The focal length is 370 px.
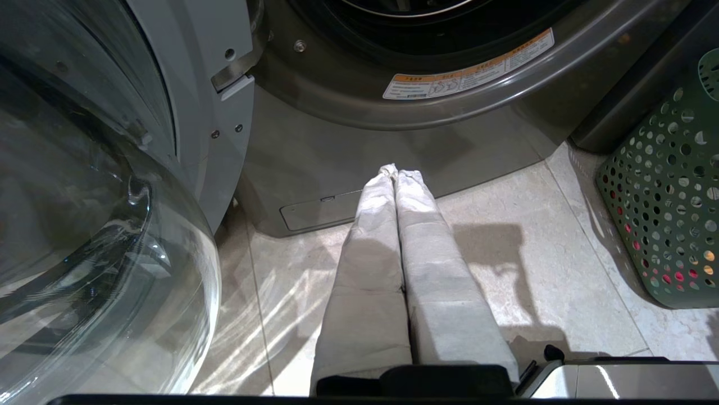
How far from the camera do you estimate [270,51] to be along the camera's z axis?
1.135ft

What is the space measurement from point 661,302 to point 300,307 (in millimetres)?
679

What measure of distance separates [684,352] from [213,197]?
842mm

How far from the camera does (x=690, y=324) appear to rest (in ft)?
2.21

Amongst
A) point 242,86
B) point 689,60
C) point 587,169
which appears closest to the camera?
point 242,86

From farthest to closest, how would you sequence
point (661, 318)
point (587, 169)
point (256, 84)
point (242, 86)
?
point (587, 169), point (661, 318), point (256, 84), point (242, 86)

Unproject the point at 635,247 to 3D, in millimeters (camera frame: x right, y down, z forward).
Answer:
(538, 81, 696)

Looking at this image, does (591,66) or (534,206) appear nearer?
(591,66)

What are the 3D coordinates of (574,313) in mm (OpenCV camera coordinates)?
(414, 204, 684)

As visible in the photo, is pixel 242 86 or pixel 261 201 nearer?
pixel 242 86

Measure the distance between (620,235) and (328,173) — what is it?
0.61m

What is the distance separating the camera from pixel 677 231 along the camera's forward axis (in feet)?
1.97

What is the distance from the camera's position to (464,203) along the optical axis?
2.559 ft

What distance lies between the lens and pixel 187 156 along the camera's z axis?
27.9 cm

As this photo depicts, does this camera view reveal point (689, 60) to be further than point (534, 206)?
No

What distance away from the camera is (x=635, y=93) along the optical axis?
64.0 centimetres

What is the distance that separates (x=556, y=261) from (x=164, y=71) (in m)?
0.75

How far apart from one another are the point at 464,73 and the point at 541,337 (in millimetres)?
499

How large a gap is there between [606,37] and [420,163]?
297mm

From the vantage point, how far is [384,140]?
0.51 metres

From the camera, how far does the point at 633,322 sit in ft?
2.22

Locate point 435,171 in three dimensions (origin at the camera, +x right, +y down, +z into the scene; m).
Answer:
(0.142, -0.061, 0.663)

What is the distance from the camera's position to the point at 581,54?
47.2cm
